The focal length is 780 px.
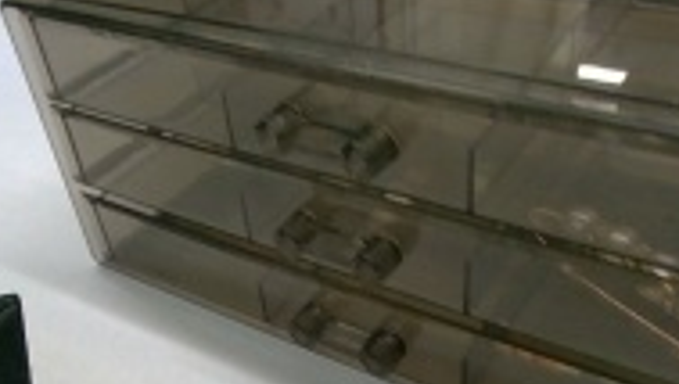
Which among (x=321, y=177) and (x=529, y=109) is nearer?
(x=529, y=109)

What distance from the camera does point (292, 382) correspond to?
24.1 cm

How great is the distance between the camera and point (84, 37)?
9.08 inches

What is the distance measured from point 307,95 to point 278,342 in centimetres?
9.7

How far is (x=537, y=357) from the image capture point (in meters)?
0.200

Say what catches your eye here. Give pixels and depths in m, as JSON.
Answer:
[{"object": "drawer box", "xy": [479, 163], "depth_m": 0.178}, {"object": "small drawer handle", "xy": [343, 331], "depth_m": 0.231}]

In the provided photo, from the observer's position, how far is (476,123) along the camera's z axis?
17.2 centimetres

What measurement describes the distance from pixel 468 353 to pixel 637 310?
0.052m

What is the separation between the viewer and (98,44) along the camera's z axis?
0.753 feet

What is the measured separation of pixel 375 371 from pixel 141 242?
10.0 centimetres

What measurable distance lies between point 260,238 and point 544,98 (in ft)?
0.343

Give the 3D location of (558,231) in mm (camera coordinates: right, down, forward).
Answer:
(49, 9, 176)

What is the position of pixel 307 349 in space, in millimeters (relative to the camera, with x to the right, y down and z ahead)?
(-10, 52, 250)

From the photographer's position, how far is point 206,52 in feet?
0.668

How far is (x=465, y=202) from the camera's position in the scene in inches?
7.33

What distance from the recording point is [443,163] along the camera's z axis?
183mm

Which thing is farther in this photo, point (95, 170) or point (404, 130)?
point (95, 170)

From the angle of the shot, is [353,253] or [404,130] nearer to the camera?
[404,130]
